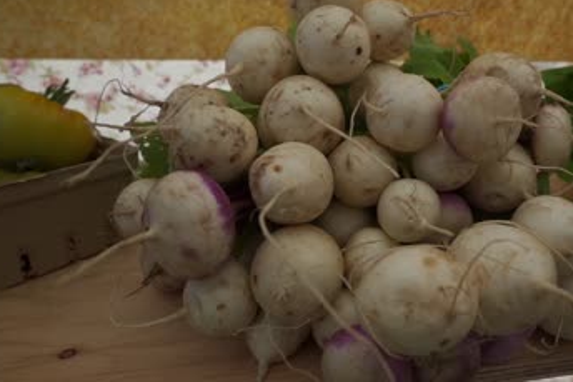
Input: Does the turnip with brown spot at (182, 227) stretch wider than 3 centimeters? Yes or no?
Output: yes
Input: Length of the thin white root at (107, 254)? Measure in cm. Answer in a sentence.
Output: Along its longest axis, the thin white root at (107, 254) measures 5.9 centimeters.
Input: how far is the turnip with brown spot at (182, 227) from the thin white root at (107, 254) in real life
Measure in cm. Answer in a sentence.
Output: The real-world distance between the thin white root at (107, 254) and the turnip with brown spot at (182, 227) is approximately 4.3 centimeters.
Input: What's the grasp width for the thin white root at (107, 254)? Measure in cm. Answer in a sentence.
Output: The thin white root at (107, 254) is roughly 0.5 centimeters across.
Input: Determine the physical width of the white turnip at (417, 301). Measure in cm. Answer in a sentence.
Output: The true width of the white turnip at (417, 301) is 6.8 centimeters.
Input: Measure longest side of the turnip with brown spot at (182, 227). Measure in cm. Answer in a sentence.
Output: In the real world, the longest dimension of the turnip with brown spot at (182, 227) is about 10.7 centimeters.
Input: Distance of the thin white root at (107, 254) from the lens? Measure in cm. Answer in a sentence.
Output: From where the picture was taken, the thin white root at (107, 254) is about 38.9 centimeters away.
